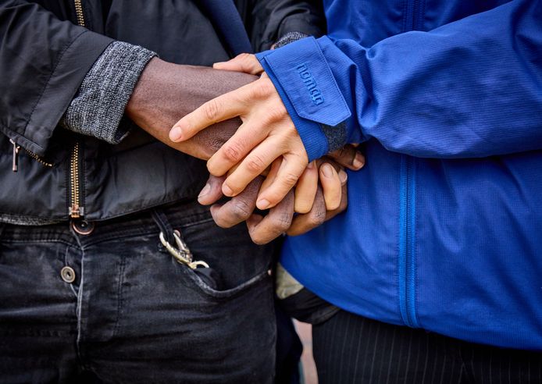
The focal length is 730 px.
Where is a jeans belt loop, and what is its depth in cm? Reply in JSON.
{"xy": [163, 224], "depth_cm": 81.9}
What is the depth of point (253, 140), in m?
0.731
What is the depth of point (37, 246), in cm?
81.2
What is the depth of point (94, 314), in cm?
80.3
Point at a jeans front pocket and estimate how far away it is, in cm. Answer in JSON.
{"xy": [225, 258], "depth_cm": 85.5}
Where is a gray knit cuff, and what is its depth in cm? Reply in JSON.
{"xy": [107, 93], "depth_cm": 72.0}
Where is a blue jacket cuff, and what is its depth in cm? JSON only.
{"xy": [306, 92], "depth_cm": 72.1}
